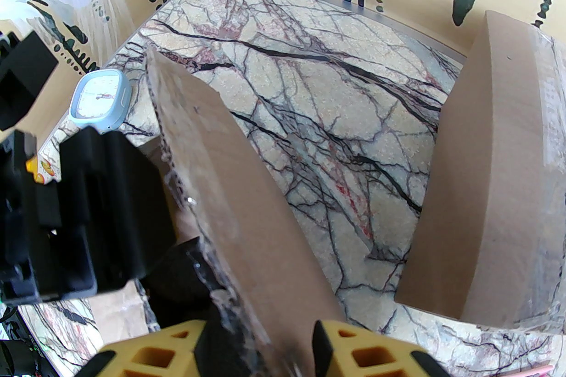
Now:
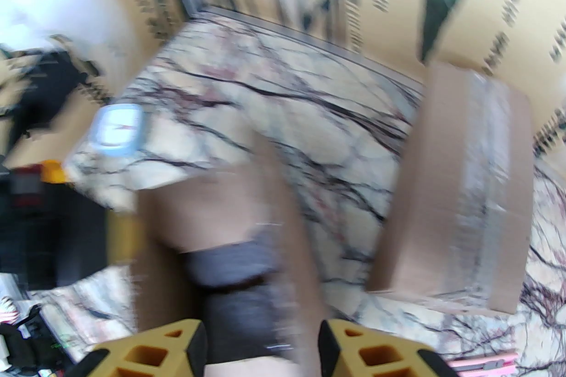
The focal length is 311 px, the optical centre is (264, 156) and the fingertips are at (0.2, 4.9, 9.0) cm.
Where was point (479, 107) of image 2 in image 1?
[549, 69]
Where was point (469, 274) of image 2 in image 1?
[552, 290]
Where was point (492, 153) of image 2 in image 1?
out of view
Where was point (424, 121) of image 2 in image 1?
[478, 83]
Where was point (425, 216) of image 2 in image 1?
[500, 208]
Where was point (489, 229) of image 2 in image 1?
out of view
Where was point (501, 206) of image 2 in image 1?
out of view
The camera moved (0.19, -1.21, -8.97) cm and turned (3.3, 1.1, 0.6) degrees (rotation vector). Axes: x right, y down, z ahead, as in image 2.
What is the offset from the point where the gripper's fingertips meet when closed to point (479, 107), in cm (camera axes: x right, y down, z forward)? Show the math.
In image 1: (549, 69)
Lens distortion: too large to triangulate
Depth by eye ≈ 23.6 cm
Right of the camera ≈ 20.7 cm
Down from the camera ≈ -4.7 cm
Offset = (right, down, depth) - fingertips = (20.7, -4.7, 23.6) - (0.2, 4.9, 9.0) = (20.5, -9.6, 14.6) cm
Between the fingers? no
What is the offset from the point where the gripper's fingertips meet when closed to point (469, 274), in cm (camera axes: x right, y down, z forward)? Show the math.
In image 1: (552, 290)
Lens distortion: too large to triangulate
Depth by eye ≈ 18.2 cm
Right of the camera ≈ 15.8 cm
Down from the camera ≈ 9.1 cm
Offset = (right, down, depth) - fingertips = (15.8, 9.1, 18.2) - (0.2, 4.9, 9.0) = (15.6, 4.2, 9.2) cm
Between the fingers? no
